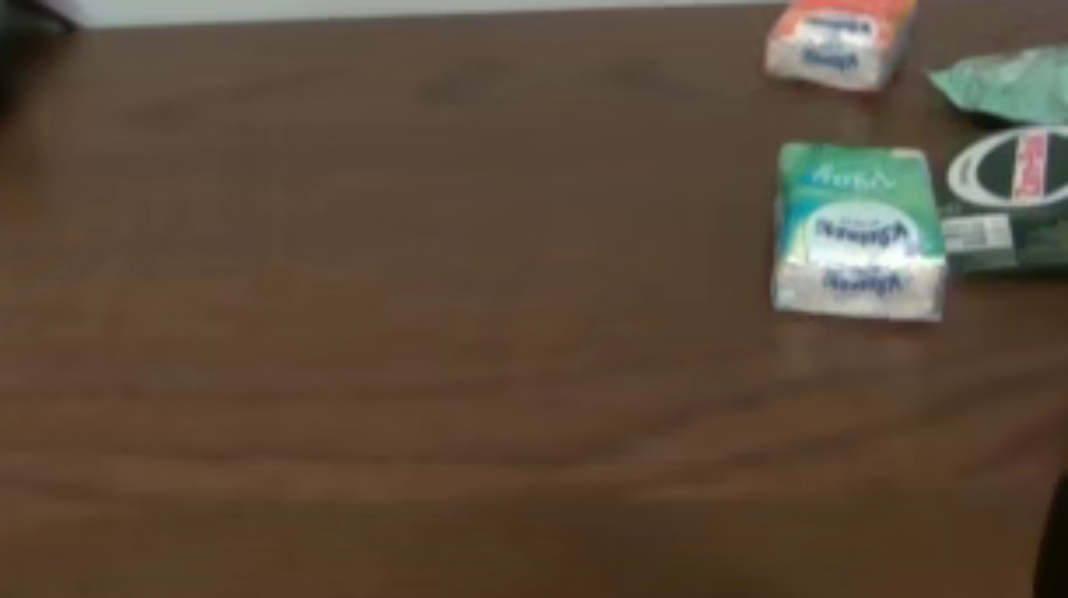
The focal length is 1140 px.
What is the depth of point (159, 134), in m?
0.512
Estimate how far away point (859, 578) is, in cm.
29.1
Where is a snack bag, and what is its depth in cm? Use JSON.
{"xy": [842, 29], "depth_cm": 51.8}
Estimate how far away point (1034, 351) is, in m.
0.363
